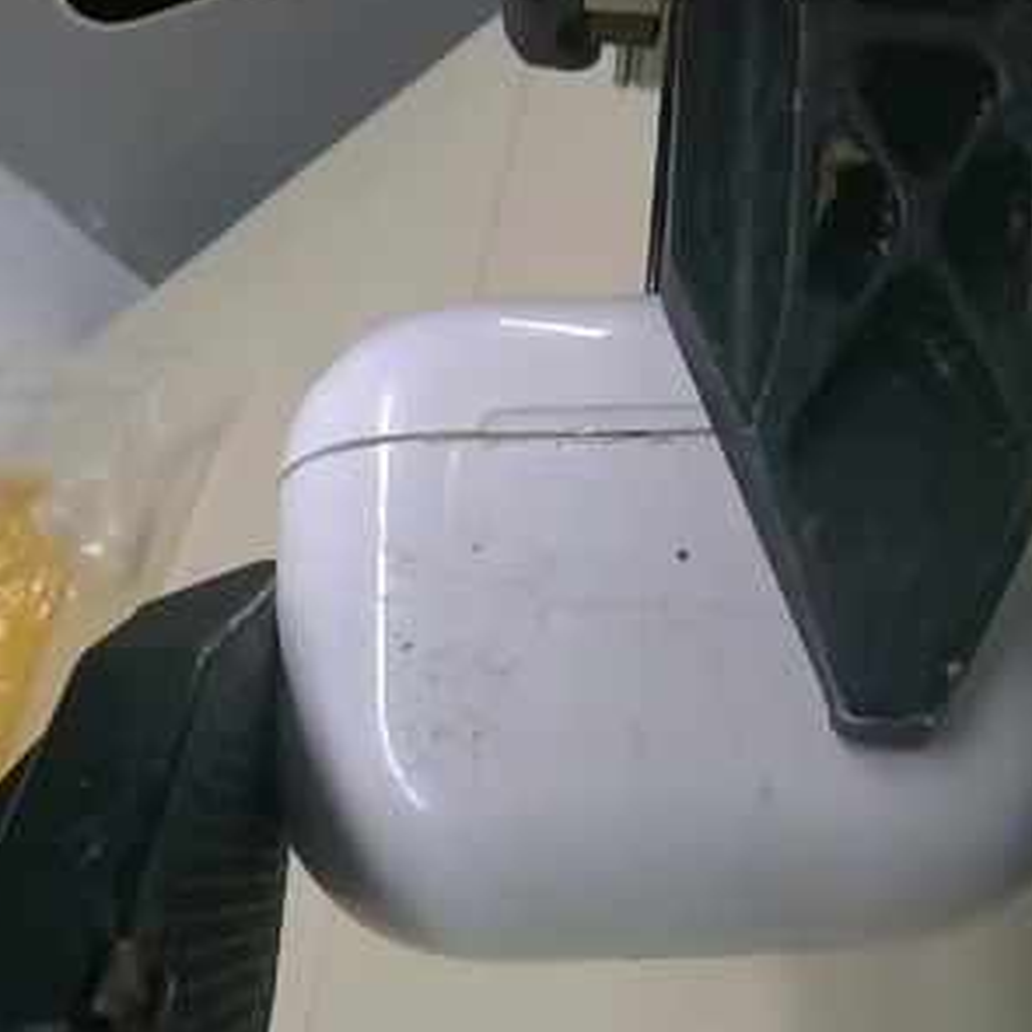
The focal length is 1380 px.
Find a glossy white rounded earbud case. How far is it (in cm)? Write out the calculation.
Position in the image: (557, 659)
Edges: (666, 325), (685, 954)
Size in pixels = √((685 − 666)² + (954 − 325)²) = 629 px
Physical size ≈ 4.0 cm
Distance from the camera = focal length × physical size ÷ size in pixels = 1380 × 4.0 ÷ 629 = 8.8 cm
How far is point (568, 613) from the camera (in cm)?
8.4
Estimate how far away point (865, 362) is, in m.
0.079
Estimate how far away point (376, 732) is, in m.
0.083
